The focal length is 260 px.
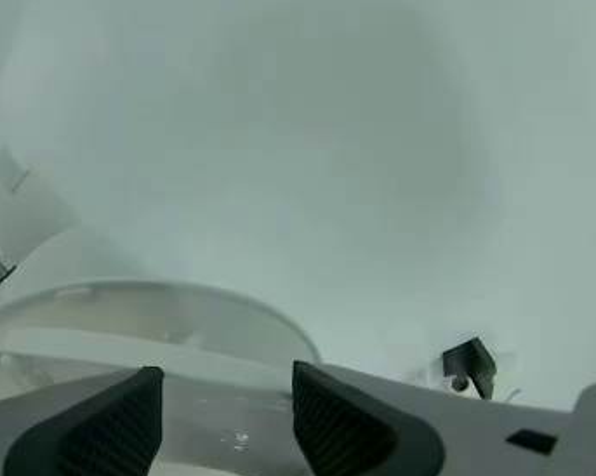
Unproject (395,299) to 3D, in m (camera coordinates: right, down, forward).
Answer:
(0.195, 0.120, 0.527)

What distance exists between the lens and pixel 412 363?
24.20 inches

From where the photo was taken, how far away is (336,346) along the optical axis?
22.43 inches

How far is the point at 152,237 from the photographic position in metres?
0.434

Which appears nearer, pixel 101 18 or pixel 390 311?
pixel 101 18

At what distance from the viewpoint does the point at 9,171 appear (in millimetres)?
337

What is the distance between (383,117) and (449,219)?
0.704 ft

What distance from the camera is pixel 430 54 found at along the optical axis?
0.351 meters

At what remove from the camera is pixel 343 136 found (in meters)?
0.394

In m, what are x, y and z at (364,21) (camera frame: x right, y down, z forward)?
(0.113, -0.308, 0.326)

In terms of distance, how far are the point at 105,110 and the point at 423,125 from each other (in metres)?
0.517

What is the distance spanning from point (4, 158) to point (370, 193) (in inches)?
29.47

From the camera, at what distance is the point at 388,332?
56.3cm

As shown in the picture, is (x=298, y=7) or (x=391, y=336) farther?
(x=391, y=336)

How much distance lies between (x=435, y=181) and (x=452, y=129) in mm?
88

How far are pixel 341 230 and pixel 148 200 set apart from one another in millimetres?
340

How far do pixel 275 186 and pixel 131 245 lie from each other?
0.987 feet

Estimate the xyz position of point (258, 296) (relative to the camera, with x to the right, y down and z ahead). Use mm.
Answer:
(-75, 114, 502)

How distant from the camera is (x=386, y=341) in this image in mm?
574

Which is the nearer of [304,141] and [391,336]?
[304,141]

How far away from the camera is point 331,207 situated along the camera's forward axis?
43.9cm
